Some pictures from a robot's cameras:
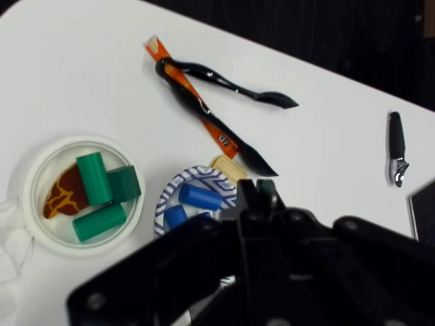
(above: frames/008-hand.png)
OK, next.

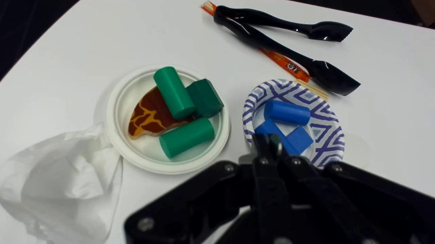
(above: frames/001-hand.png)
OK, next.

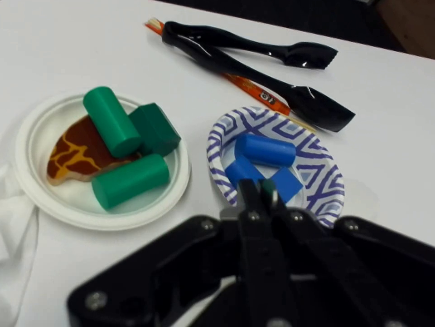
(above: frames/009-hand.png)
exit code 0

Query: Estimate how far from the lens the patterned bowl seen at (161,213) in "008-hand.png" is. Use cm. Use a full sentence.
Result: The depth of the patterned bowl seen at (161,213) in "008-hand.png" is 44.6 centimeters.
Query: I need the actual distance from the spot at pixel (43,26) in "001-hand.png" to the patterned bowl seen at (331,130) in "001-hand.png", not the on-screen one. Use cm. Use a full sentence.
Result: The distance from the spot at pixel (43,26) in "001-hand.png" to the patterned bowl seen at (331,130) in "001-hand.png" is 138.7 centimeters.
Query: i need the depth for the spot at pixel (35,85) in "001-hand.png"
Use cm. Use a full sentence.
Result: The distance from the camera to the spot at pixel (35,85) in "001-hand.png" is 28.5 centimeters.
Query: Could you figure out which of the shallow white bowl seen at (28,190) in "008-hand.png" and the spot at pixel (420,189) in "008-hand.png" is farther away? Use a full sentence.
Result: In terms of distance to the camera, between the shallow white bowl seen at (28,190) in "008-hand.png" and the spot at pixel (420,189) in "008-hand.png" the larger belongs to the spot at pixel (420,189) in "008-hand.png".
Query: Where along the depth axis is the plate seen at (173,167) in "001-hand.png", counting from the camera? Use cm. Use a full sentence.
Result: The depth at the plate seen at (173,167) in "001-hand.png" is 27.8 centimeters.
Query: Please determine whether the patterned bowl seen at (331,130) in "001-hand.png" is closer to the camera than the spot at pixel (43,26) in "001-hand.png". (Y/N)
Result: Y
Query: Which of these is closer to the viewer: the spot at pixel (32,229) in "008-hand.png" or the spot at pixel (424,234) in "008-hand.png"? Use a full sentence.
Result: Of the spot at pixel (32,229) in "008-hand.png" and the spot at pixel (424,234) in "008-hand.png", the lower depth value goes to the spot at pixel (32,229) in "008-hand.png".
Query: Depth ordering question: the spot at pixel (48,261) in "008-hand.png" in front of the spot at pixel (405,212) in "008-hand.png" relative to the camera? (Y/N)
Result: Y
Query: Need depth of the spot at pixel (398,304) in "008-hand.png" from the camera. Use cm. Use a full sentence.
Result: In camera coordinates, the spot at pixel (398,304) in "008-hand.png" has a depth of 7.8 centimeters.
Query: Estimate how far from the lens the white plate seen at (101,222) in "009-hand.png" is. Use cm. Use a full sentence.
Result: From the lens, the white plate seen at (101,222) in "009-hand.png" is about 25.0 centimeters away.
